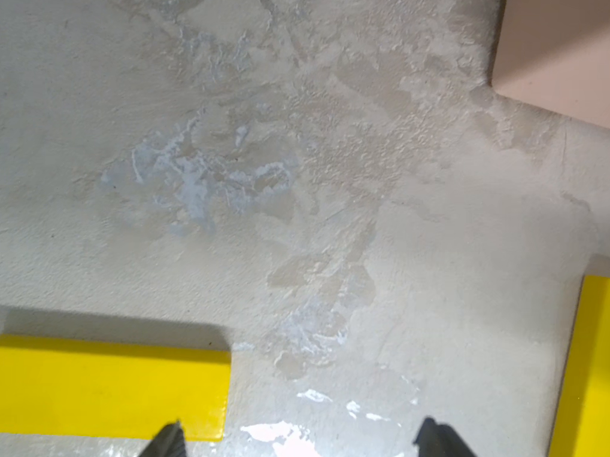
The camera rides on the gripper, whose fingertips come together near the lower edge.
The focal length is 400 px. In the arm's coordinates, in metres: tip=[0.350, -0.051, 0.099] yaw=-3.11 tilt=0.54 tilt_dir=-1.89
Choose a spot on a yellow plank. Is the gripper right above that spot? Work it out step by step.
Yellow plank: pixel (52, 386)
Where the gripper would land: (278, 349)
Offset right in the picture ~ -0.085 m
Offset up in the picture ~ -0.005 m
Picture right, in the arm's axes = (cos(yaw), sin(yaw)) = (cos(-3.11), sin(-3.11)) = (-1.000, -0.032)
Picture up, in the arm's axes = (-sin(yaw), cos(yaw)) = (0.032, -1.000)
Move = offset right * picture right + offset up * picture up = -0.085 * (-1.000, -0.032) + (-0.005) * (0.032, -1.000) = (0.085, 0.008) m
New position = tip + move = (0.350, -0.051) + (0.085, 0.008) = (0.435, -0.043) m
Distance to move = sqrt(0.085**2 + 0.008**2) = 0.085 m
Lined up (within 0.02 m)? 0.085 >= 0.02, so no
